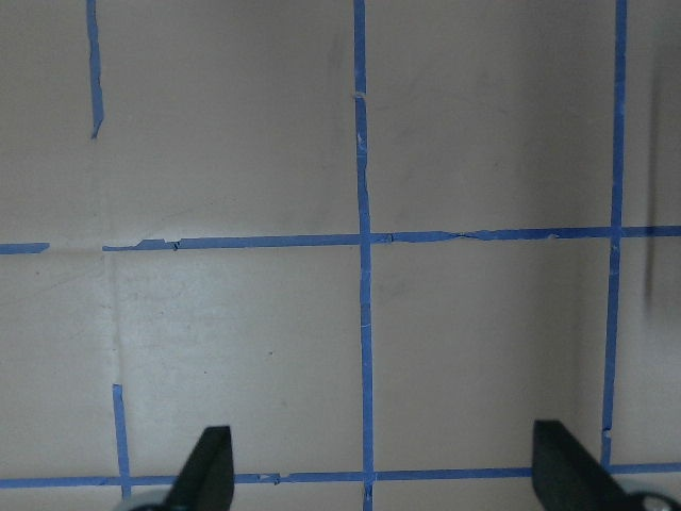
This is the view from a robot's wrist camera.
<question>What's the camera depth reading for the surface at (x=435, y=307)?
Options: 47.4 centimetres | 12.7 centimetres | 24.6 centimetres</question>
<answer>47.4 centimetres</answer>
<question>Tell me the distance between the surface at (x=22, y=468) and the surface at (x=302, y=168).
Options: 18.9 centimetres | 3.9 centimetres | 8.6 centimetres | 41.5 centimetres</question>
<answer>41.5 centimetres</answer>
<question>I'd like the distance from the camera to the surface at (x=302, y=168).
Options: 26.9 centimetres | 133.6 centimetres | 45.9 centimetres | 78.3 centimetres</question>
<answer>45.9 centimetres</answer>
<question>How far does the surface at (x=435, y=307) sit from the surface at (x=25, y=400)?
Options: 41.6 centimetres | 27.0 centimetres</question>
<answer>41.6 centimetres</answer>
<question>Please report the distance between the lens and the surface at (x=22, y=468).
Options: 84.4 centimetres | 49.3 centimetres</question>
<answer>49.3 centimetres</answer>
